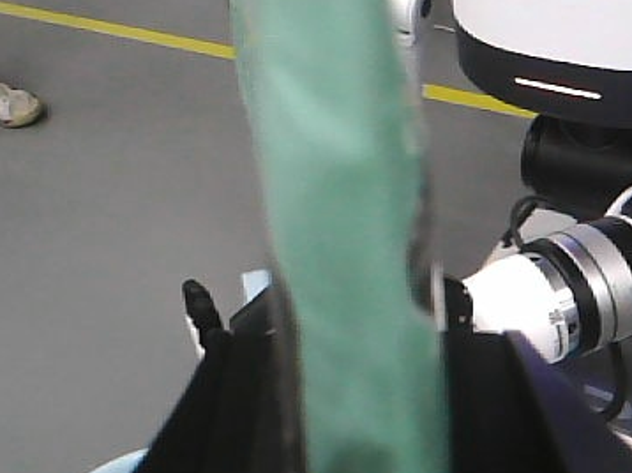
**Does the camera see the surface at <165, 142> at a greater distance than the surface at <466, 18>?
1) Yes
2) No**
1

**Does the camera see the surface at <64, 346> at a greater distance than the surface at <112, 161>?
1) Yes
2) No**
2

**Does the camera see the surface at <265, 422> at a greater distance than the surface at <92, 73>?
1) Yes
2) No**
2

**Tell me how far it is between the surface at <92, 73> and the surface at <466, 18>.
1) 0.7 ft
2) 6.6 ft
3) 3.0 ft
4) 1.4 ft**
2

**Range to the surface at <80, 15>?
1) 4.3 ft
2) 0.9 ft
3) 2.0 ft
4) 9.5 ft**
4

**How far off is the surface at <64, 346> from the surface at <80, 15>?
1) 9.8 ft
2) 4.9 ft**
2

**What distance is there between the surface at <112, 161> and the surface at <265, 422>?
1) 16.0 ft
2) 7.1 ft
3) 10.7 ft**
2

